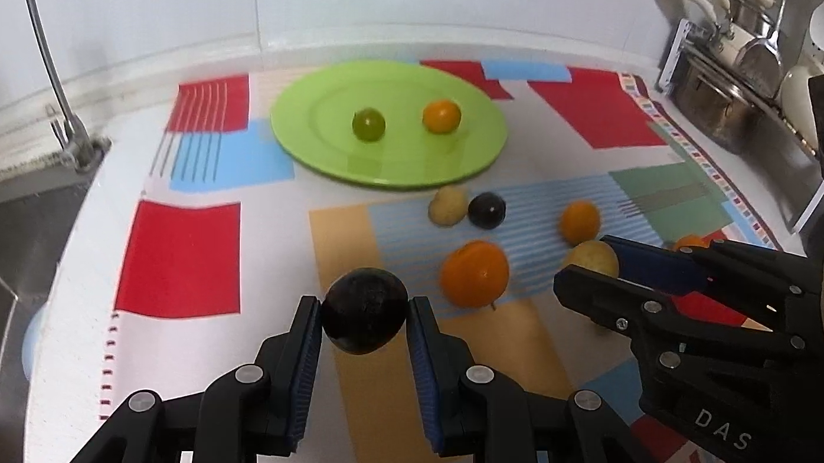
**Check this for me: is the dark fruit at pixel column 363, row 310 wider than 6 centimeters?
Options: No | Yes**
No

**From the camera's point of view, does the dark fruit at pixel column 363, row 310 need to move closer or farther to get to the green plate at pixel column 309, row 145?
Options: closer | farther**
farther

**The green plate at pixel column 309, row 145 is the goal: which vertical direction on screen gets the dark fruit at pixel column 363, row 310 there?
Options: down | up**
up

